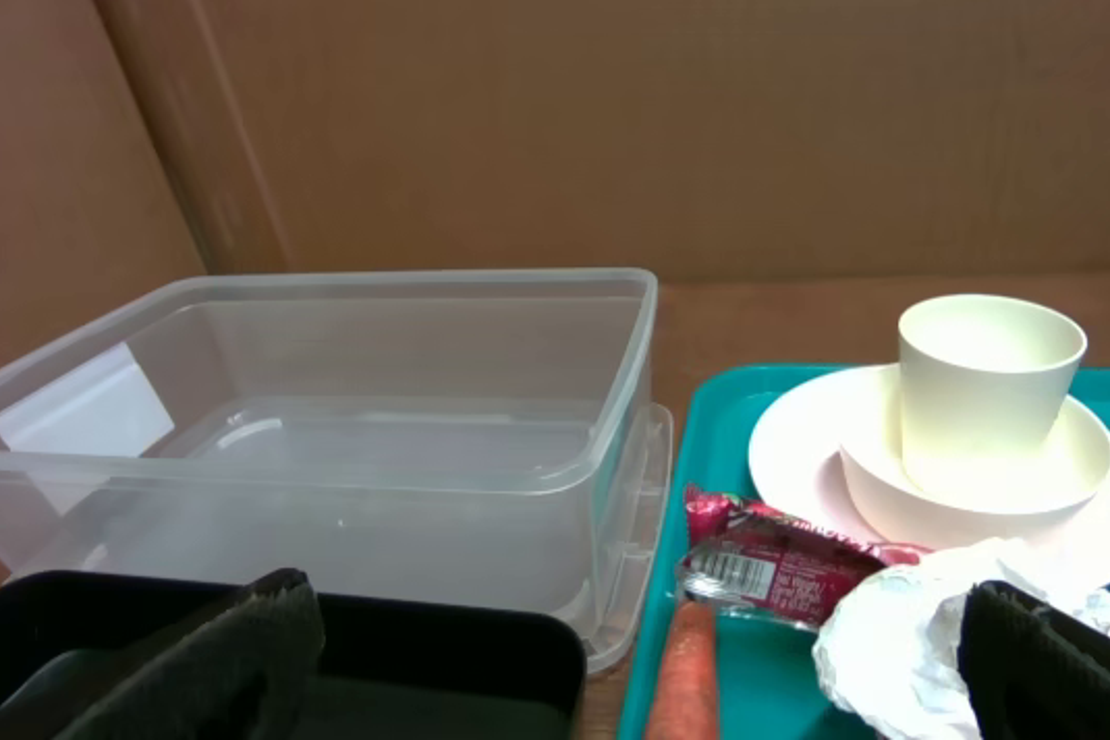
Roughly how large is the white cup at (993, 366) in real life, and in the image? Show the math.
Physical size ≈ 9.0 cm
Edges: (992, 296), (995, 487)
Size in pixels = √((995 - 992)² + (487 - 296)²) = 191 px
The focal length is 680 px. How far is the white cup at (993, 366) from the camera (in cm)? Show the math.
Depth = focal length · physical size / size in pixels = 680 · 9.0 / 191 = 32.0 cm
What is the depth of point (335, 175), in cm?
59.5
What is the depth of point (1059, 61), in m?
0.486
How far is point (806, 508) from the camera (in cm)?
33.0
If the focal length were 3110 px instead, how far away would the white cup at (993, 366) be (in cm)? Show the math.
Depth = focal length · physical size / size in pixels = 3110 · 9.0 / 191 = 146.5 cm
